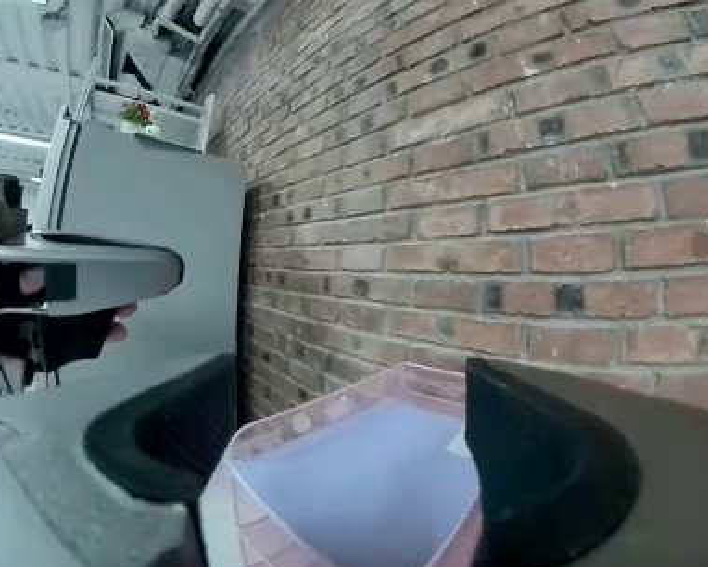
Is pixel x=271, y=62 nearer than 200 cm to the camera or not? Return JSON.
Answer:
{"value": true}
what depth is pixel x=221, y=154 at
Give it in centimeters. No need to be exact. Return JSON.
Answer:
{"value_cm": 115}
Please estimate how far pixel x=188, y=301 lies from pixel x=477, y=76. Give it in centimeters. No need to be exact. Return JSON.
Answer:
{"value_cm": 85}
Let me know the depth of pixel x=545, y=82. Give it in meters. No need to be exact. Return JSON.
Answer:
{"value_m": 0.30}
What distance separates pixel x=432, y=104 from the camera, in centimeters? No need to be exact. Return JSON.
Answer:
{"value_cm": 43}
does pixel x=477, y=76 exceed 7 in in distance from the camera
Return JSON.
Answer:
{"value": true}
